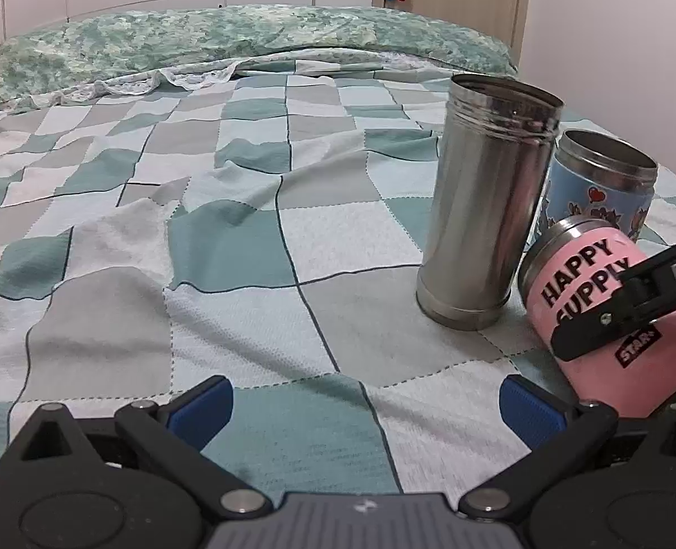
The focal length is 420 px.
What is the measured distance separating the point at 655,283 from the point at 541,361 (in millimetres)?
107

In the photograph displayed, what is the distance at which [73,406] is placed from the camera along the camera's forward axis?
0.612 feet

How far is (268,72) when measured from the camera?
2.773ft

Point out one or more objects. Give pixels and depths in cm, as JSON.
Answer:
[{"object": "tall steel tumbler", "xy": [487, 210], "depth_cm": 21.1}, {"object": "checked bedspread", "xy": [200, 237], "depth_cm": 31.1}]

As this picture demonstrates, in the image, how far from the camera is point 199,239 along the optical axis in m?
0.309

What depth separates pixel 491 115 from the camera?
0.183 metres

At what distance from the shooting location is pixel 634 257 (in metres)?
0.183

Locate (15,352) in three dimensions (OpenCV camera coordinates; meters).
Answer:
(-0.209, 0.049, 0.207)

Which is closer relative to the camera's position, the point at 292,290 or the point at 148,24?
the point at 292,290

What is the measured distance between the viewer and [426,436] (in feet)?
0.618

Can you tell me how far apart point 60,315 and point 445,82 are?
3.042 ft

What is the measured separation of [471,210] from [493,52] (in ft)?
3.536

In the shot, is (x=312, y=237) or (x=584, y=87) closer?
(x=312, y=237)

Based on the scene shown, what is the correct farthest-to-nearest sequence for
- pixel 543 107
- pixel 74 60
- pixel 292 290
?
pixel 74 60, pixel 292 290, pixel 543 107

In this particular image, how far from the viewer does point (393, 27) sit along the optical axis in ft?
3.024

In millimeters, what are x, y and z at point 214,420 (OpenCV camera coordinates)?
(-41, 47, 126)

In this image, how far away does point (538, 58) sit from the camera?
6.492 ft

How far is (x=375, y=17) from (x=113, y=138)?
741 mm
